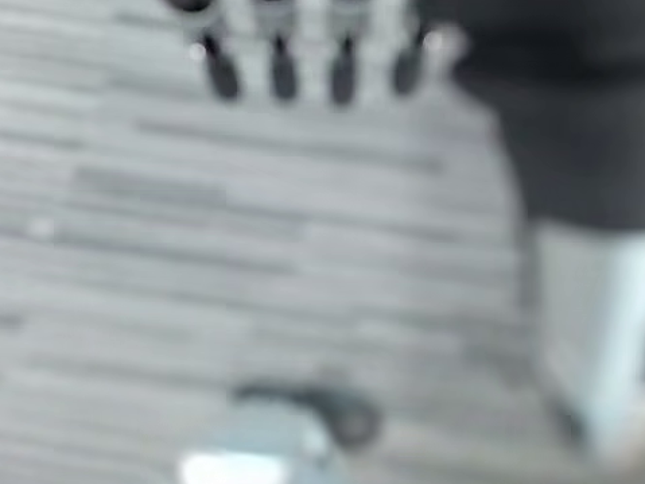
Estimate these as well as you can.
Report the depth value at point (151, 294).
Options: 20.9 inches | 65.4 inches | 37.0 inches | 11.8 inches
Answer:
20.9 inches
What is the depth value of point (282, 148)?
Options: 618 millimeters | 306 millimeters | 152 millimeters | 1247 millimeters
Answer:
618 millimeters
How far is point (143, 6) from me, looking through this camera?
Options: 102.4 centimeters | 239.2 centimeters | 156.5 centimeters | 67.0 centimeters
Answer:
67.0 centimeters
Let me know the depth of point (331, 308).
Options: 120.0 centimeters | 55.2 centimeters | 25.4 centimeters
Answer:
55.2 centimeters
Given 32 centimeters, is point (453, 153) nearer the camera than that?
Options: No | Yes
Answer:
No
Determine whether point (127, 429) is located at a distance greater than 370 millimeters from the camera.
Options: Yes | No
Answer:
Yes
